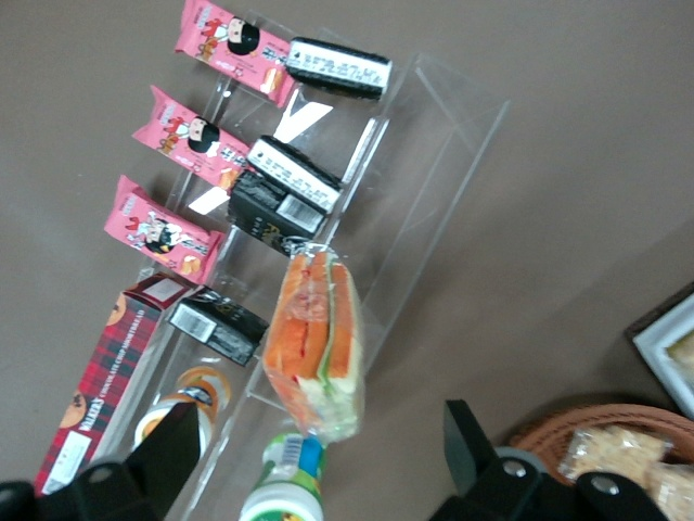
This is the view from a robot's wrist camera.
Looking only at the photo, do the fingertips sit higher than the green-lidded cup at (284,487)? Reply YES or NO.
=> YES
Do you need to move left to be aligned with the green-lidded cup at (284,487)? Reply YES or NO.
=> YES
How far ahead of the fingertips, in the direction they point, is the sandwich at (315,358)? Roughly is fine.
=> approx. 7 centimeters
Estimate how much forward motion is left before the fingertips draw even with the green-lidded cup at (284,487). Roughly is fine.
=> approx. 10 centimeters
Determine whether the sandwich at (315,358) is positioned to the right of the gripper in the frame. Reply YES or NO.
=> NO
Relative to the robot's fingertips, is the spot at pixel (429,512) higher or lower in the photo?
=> lower
